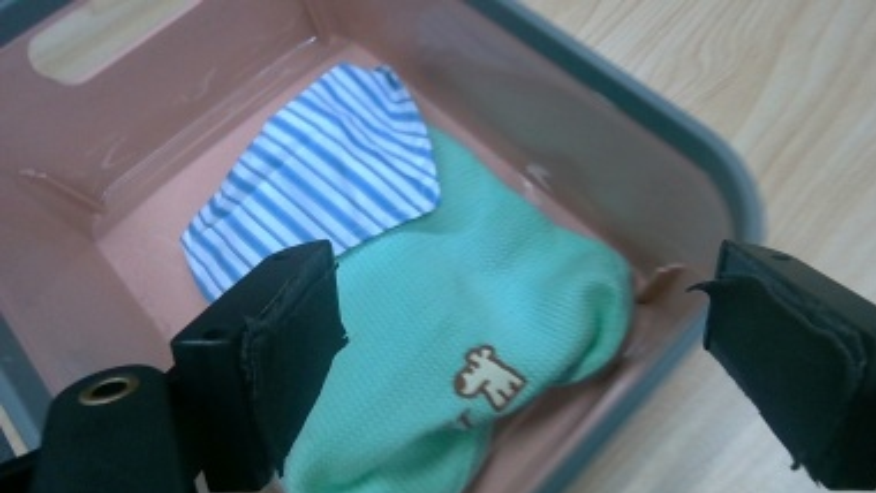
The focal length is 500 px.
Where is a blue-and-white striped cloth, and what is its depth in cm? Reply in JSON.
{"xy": [330, 178], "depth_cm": 21.2}
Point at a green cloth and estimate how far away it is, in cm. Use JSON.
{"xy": [487, 296], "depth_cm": 20.0}
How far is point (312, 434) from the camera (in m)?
0.170
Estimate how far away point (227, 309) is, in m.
0.077
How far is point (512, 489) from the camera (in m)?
0.199
